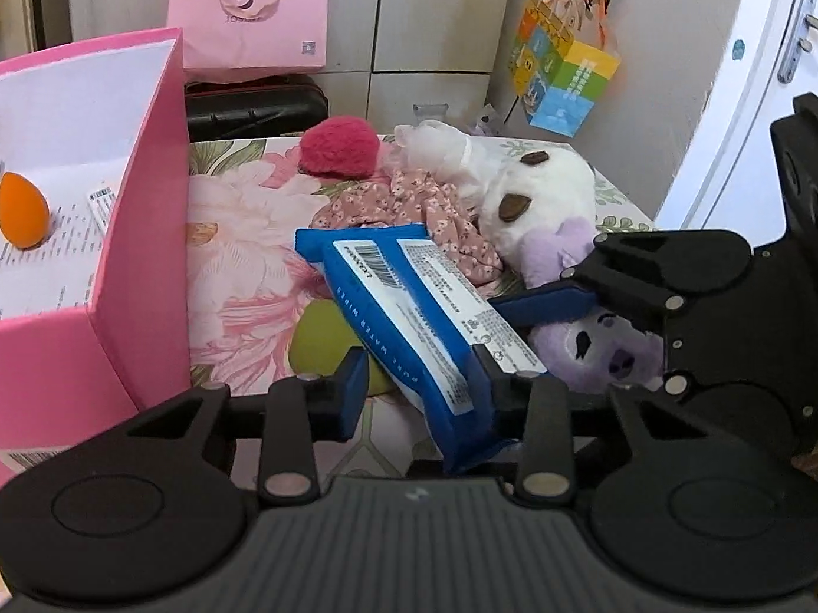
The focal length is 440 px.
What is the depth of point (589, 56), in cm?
67.7
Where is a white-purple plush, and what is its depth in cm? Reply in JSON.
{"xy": [543, 203], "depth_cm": 23.8}
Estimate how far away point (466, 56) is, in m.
1.08
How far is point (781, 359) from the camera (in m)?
0.10
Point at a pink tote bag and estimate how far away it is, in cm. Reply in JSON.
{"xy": [249, 9], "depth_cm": 69.7}
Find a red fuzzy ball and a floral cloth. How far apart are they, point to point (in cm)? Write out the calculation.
Red fuzzy ball: at (339, 148), depth ≈ 31.5 cm
Floral cloth: at (437, 208), depth ≈ 25.0 cm
Gap in the image plane ≈ 8.5 cm
Depth gap = 31.5 − 25.0 = 6.5 cm
Total distance = √(gap in the image plane² + depth gap²) = √(8.5² + 6.5²) = 10.7 cm
